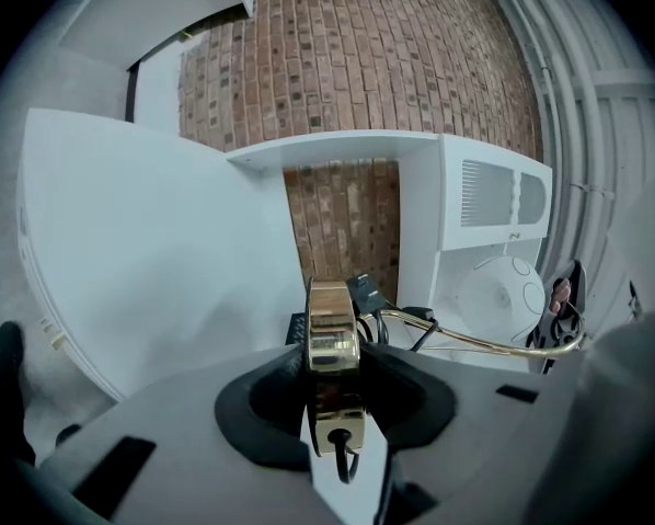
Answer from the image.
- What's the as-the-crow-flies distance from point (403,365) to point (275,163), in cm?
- It's about 56.2 cm.
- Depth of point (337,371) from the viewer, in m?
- The camera is 0.090 m from point (337,371).
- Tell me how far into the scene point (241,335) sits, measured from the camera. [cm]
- That's 34.1 cm.
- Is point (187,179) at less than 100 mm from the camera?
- No
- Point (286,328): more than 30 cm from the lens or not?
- Yes
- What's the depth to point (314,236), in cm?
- It's roughly 71.4 cm from the lens.
